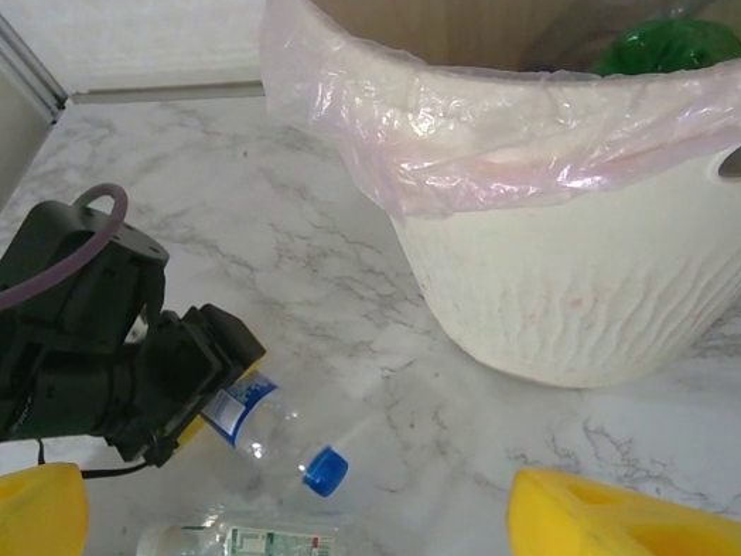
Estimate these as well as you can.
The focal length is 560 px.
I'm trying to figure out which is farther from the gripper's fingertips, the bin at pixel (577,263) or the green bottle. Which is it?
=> The green bottle
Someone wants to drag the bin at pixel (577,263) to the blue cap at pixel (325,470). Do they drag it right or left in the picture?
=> Left
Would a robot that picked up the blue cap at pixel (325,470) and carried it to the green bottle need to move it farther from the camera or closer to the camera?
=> Closer
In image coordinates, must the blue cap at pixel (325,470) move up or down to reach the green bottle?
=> Up
